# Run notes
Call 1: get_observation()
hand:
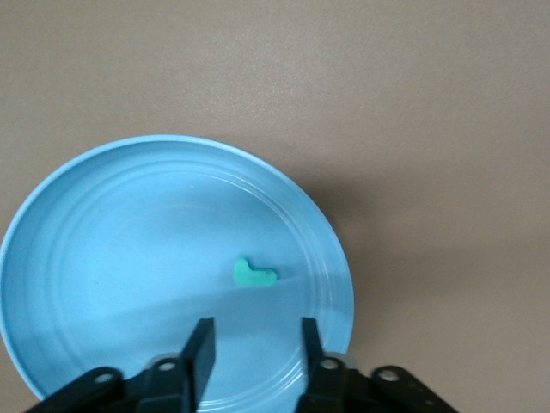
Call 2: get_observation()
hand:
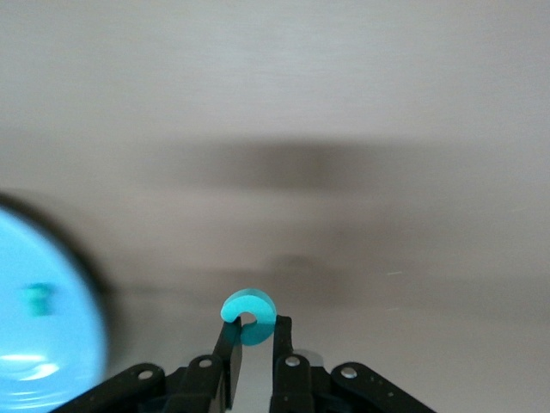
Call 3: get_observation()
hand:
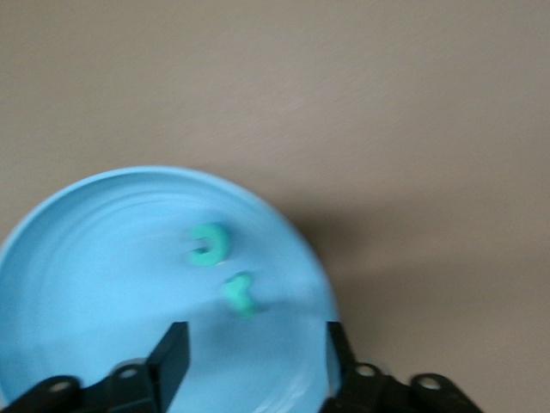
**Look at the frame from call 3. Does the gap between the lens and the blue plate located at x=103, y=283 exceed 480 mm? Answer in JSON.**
{"value": false}

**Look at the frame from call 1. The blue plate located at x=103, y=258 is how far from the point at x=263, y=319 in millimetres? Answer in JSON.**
{"value_mm": 104}

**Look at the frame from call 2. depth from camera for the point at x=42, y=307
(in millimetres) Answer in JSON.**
{"value_mm": 236}

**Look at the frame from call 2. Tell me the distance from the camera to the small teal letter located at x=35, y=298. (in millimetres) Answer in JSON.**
{"value_mm": 233}

